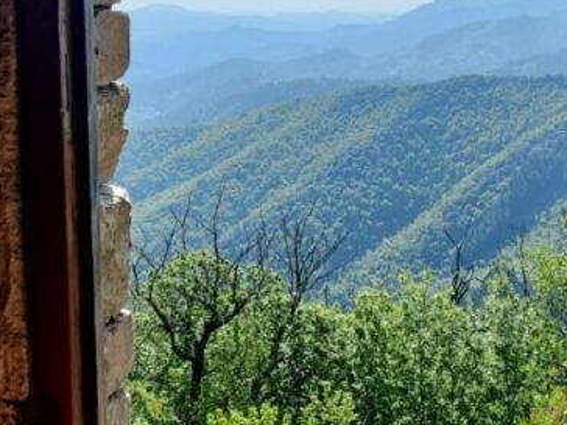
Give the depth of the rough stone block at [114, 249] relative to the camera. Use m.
around 1.44 meters
